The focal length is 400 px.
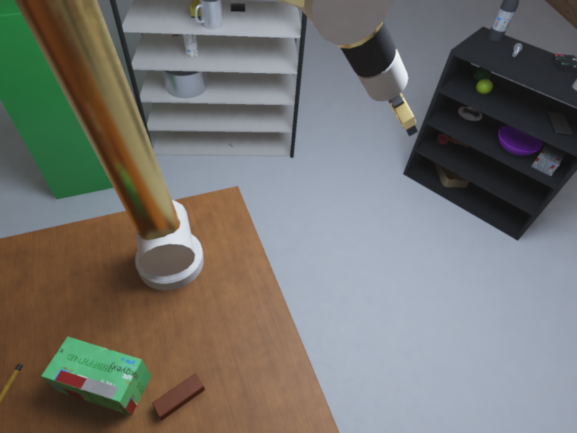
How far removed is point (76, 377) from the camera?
24.30 inches

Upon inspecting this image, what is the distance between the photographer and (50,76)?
1443 millimetres

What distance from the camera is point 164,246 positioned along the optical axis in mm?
716

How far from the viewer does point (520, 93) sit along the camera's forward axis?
5.658 feet

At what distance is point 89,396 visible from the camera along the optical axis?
24.84 inches

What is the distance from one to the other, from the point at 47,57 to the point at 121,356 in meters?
0.45

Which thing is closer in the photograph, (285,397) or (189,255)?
(285,397)

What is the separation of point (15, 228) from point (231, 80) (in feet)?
3.86

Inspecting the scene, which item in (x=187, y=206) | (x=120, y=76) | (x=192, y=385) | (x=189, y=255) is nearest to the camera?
(x=120, y=76)

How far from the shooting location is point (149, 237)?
71.5 centimetres

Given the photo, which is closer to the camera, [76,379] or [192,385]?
[76,379]

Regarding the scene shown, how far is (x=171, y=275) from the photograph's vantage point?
793 mm

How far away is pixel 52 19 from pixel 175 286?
51.8 centimetres

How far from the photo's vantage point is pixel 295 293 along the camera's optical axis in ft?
5.29

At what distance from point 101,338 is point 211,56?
141.8 centimetres

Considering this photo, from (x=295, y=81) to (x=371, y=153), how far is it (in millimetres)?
786

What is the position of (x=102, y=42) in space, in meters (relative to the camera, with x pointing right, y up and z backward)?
(-0.213, 0.200, -0.461)

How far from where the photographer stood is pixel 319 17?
459mm

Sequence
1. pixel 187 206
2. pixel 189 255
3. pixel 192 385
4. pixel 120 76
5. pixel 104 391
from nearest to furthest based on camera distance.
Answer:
1. pixel 120 76
2. pixel 104 391
3. pixel 192 385
4. pixel 189 255
5. pixel 187 206

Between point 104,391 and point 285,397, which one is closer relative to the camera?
point 104,391

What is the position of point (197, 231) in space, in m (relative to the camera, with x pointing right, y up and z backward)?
(-0.207, -0.033, -0.910)

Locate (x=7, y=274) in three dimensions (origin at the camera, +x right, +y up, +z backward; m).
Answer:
(-0.566, -0.117, -0.810)

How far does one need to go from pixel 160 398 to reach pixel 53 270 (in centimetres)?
36.8
